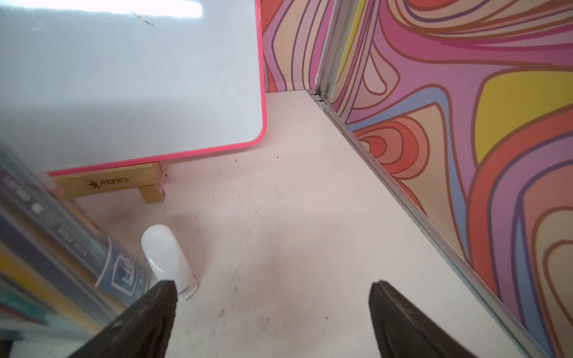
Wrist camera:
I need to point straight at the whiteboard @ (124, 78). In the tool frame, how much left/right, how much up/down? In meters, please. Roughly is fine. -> Left by 0.14 m, up by 0.08 m.
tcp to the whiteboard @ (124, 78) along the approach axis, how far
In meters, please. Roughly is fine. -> 0.14 m.
